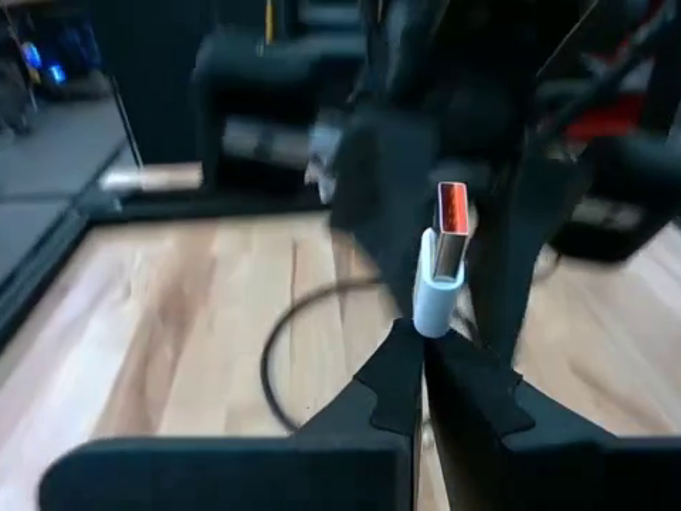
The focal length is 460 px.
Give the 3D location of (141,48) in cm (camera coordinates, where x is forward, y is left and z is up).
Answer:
(225.8, 93.4, 97.6)

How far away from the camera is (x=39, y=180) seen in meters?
2.86

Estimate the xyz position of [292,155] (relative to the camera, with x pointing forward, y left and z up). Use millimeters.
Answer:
(175, 17, 38)

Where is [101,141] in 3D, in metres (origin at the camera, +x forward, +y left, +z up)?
(3.411, 1.683, 0.810)

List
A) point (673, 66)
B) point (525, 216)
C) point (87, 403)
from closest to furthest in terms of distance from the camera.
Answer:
1. point (525, 216)
2. point (87, 403)
3. point (673, 66)

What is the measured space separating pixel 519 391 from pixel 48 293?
52.8cm

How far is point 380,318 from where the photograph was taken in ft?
1.42

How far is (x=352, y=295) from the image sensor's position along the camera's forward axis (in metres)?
0.46

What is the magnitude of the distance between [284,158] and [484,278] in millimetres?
87

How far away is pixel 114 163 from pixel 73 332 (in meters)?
2.94

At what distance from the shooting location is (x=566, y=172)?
0.499 ft

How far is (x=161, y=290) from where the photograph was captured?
0.48m

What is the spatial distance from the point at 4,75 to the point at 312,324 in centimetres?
471.1

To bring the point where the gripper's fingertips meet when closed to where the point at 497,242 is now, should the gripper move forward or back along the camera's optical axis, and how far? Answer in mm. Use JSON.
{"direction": "forward", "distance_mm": 43}

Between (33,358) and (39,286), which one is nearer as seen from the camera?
(33,358)

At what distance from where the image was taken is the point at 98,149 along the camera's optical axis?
3.27 metres

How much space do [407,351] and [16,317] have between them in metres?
0.47

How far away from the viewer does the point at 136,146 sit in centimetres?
253.4

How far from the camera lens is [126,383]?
1.251 feet

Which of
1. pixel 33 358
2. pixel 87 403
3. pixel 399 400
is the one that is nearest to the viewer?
pixel 399 400

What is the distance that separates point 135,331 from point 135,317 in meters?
0.02

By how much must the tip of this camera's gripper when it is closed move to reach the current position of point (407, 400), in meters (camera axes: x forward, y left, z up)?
(-0.042, 0.010, -0.001)

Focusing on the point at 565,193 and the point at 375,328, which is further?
the point at 375,328

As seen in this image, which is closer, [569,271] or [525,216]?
[525,216]

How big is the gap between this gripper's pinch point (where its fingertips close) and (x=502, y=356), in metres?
0.03

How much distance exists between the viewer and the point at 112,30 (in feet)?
7.27

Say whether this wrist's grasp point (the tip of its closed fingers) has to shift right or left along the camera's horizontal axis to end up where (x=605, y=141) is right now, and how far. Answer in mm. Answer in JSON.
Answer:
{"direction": "right", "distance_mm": 82}
